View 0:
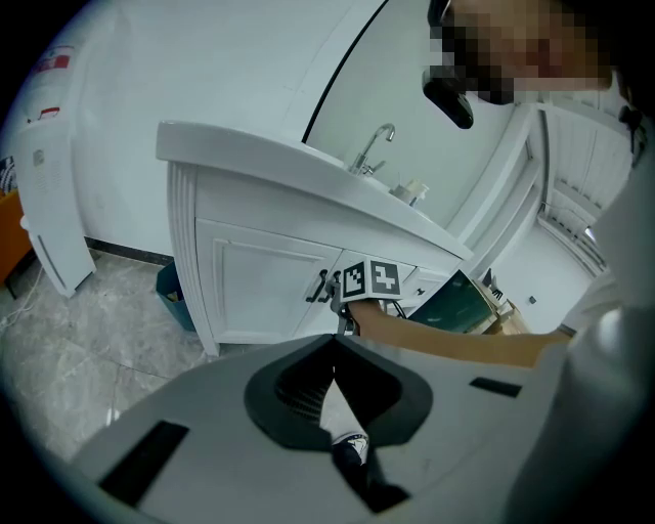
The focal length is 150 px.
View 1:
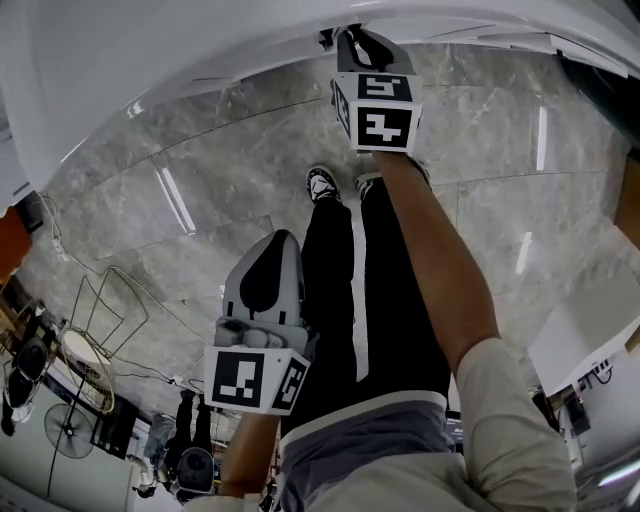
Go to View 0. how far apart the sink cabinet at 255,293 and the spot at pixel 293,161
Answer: ~30.5 cm
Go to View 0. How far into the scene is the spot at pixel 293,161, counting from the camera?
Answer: ~16.8 cm
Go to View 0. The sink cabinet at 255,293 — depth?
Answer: ~35.1 cm
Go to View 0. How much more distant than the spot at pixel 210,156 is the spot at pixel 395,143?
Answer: ~61.2 cm
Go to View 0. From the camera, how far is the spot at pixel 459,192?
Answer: ~111.2 cm
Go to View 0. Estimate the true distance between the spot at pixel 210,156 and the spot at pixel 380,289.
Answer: ~27.9 cm
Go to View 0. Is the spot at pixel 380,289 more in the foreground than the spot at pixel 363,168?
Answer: yes
